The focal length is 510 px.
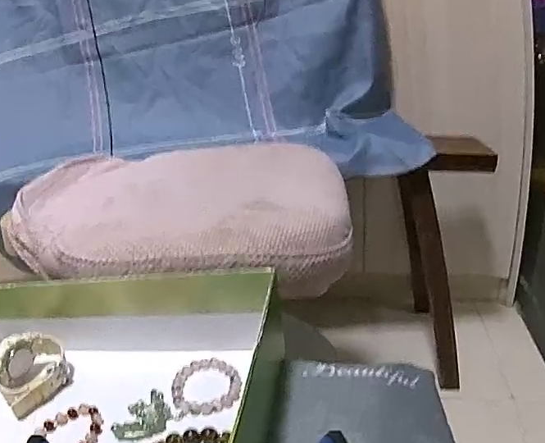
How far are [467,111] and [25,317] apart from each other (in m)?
0.970

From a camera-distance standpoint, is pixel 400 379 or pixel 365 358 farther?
pixel 365 358

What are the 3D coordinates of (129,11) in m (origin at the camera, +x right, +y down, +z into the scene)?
(-0.281, -0.454, 0.976)

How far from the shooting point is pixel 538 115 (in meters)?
1.028

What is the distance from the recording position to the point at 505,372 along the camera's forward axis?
966mm

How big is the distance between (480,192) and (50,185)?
91.8cm

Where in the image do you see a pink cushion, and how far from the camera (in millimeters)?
(182, 221), 467 millimeters

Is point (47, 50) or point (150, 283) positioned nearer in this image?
point (150, 283)

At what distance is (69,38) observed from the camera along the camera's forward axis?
985mm

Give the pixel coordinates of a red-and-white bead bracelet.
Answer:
(71, 431)

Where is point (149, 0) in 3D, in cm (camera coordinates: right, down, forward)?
(-23.6, -47.4, 97.0)

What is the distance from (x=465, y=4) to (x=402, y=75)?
0.221m

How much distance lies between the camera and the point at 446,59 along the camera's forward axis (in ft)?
3.298

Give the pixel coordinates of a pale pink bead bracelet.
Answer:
(208, 385)

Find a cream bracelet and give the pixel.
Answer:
(32, 371)

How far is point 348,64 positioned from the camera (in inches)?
38.62

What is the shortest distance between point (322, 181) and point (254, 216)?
0.487 ft

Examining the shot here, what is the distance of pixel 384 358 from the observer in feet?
3.422

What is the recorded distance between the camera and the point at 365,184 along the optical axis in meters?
1.146

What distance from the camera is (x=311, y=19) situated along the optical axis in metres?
0.962

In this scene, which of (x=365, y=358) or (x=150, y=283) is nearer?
(x=150, y=283)
